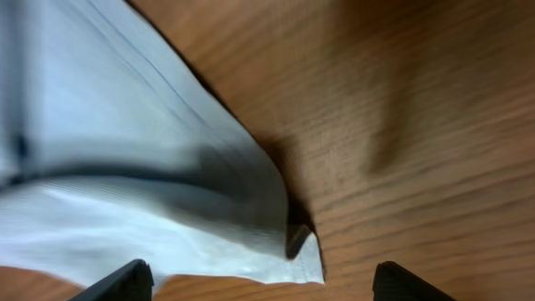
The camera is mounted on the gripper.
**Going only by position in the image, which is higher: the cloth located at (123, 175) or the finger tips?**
The cloth located at (123, 175).

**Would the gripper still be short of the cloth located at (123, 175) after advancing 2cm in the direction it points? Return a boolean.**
True

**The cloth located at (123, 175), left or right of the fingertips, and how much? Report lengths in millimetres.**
62mm left.

